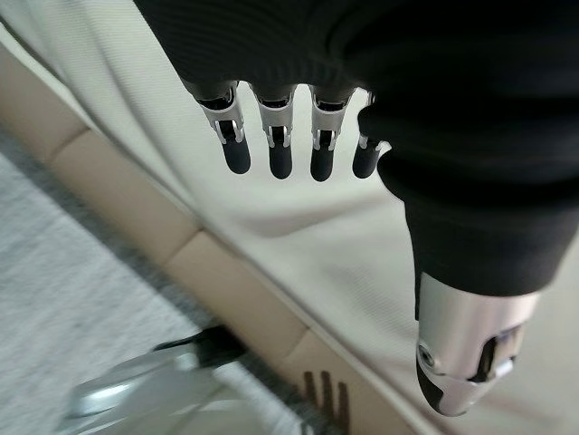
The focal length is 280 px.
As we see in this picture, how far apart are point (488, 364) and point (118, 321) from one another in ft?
2.087

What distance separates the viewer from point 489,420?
0.336 meters

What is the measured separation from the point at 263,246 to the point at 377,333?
17.6cm

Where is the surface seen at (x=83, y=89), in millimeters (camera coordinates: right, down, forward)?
(-271, -185, 362)

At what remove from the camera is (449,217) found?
5.5 cm

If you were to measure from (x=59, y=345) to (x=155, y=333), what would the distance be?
0.519ft

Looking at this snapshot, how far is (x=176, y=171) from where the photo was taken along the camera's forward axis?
0.358 m

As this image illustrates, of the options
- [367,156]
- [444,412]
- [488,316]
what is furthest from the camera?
[367,156]

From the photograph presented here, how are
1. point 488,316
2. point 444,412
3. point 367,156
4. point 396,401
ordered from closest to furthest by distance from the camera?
point 488,316 → point 444,412 → point 367,156 → point 396,401

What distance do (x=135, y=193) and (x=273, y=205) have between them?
9.09 inches

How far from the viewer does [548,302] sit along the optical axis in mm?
301

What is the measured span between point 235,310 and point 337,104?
1.138 ft

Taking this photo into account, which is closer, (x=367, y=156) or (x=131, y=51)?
(x=367, y=156)

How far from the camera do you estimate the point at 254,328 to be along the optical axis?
0.411 metres

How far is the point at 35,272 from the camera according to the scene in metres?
0.536

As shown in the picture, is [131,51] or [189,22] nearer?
[189,22]

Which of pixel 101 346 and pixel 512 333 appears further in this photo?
pixel 101 346

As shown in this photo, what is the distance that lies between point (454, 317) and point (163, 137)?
35.5 cm

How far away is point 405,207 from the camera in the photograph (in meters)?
0.066

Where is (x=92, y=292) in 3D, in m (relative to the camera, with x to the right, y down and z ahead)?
(-0.395, 0.113, 0.554)

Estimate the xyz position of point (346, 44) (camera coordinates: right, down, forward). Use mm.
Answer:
(10, -37, 55)

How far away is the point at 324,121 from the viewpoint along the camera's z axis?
141mm

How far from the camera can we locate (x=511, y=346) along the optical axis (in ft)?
0.218
